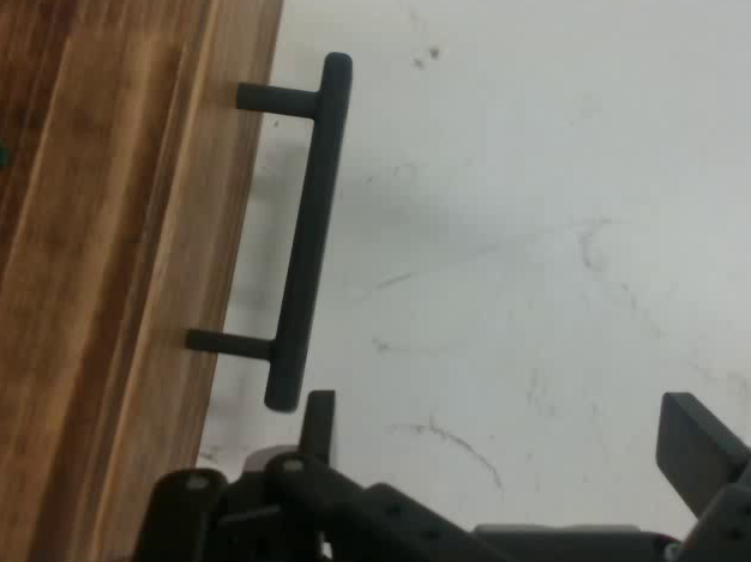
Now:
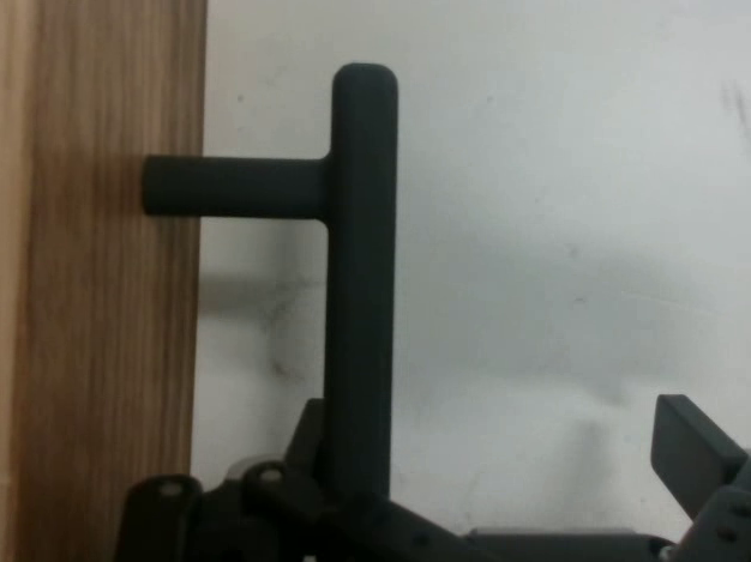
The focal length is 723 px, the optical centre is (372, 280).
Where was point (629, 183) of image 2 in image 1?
out of view
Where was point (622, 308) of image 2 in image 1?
out of view
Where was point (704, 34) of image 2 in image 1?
out of view
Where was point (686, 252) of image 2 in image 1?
out of view
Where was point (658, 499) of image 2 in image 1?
out of view
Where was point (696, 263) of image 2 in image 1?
out of view
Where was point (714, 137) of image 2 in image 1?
out of view
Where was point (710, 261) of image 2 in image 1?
out of view
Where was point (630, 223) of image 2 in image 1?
out of view
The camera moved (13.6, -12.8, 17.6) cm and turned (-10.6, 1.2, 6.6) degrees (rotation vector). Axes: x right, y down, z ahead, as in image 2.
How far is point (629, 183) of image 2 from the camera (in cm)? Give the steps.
Match in image 1: out of view, so can't triangulate
Estimated depth ~ 23.2 cm
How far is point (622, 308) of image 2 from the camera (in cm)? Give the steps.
Match in image 1: out of view, so can't triangulate
Estimated depth ~ 23.0 cm
